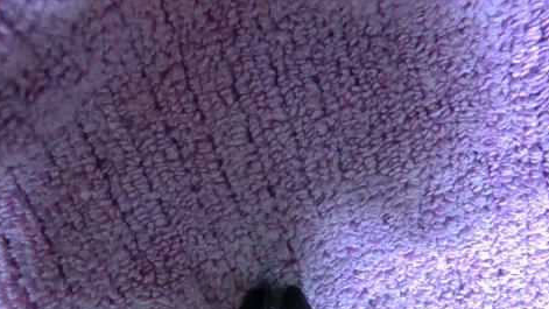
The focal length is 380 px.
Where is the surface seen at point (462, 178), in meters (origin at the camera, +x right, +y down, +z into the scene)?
(0.042, 0.006, 0.086)

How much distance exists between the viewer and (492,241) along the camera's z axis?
0.302 ft

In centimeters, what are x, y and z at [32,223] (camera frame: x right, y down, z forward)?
(-5.0, 1.4, 7.6)

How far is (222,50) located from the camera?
0.072m

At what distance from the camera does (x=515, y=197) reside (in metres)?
0.089

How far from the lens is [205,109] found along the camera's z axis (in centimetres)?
7.4

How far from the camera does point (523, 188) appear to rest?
3.48 inches

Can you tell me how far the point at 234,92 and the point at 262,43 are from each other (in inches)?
0.42

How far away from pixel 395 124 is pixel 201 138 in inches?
1.58

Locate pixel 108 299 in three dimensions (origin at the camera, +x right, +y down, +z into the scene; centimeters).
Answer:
(-3.7, 3.2, 8.3)

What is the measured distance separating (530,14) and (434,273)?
0.199ft

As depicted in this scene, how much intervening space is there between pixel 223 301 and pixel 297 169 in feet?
0.117

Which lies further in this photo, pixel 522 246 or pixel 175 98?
pixel 522 246

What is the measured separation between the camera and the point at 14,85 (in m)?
0.069

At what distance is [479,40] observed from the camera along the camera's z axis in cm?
7.7

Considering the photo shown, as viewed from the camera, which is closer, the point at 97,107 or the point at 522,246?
the point at 97,107

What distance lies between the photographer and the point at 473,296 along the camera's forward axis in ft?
0.316

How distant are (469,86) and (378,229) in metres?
0.036

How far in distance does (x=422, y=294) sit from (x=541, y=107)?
0.168 feet

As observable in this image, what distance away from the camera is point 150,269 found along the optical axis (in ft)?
0.270
